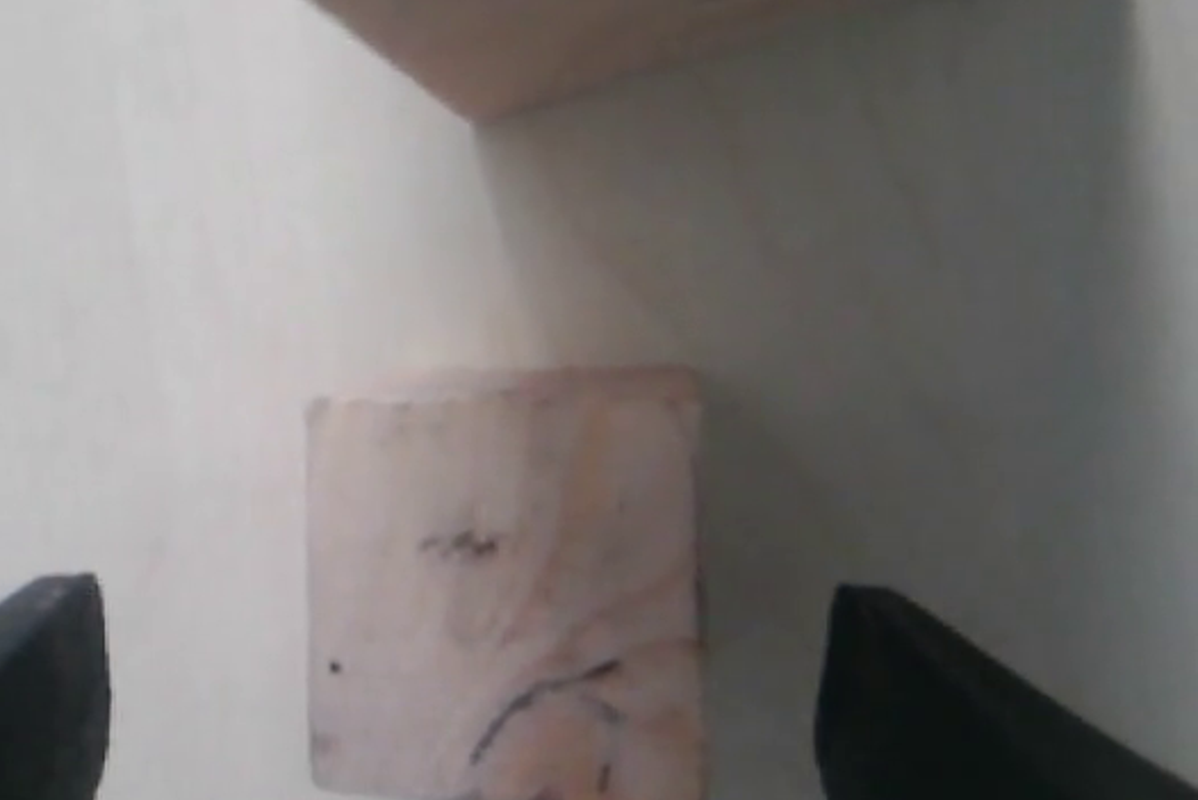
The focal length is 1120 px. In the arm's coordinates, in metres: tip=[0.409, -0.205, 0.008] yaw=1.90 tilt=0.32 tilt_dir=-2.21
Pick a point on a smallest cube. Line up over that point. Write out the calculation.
Smallest cube: at (506, 655)
Where the gripper would land: (480, 663)
Gap right in the image ~ 0.004 m
Gap up in the image ~ 0.005 m
Image right, in the arm's axes = (cos(yaw), sin(yaw)) = (cos(1.90), sin(1.90)) = (-0.323, 0.946)
Image up, in the arm's axes = (-sin(yaw), cos(yaw)) = (-0.946, -0.323)
Move = gap right * image right + gap up * image up = 0.004 * (-0.323, 0.946) + 0.005 * (-0.946, -0.323) = (-0.006, 0.002) m
Goal = tip + move = (0.409, -0.205) + (-0.006, 0.002) = (0.403, -0.203) m
Distance to move = sqrt((-0.006)**2 + 0.002**2) = 0.006 m
Lined up before moving (within 0.02 m)? 0.006 < 0.02, so yes
